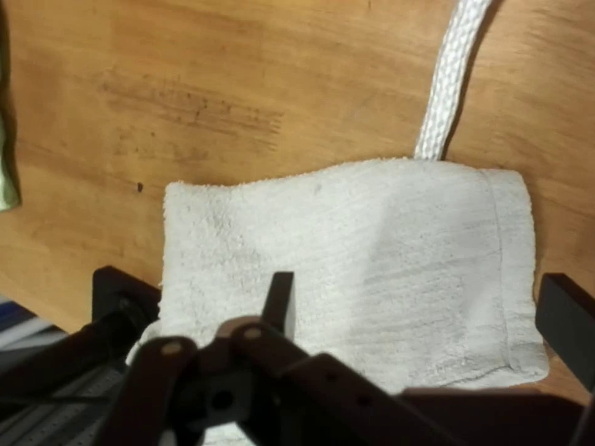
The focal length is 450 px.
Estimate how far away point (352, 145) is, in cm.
23.6
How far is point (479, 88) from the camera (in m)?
0.20
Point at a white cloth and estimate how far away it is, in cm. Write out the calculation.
Location: (336, 236)
Endpoints: (162, 288), (535, 267)
Span in the image = √((535 − 162)² + (288 − 267)²) = 374 px
Physical span ≈ 20.3 cm
Depth = focal length × physical span / span in the image = 450 × 20.3 / 374 = 24.4 cm
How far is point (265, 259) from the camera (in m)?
0.25
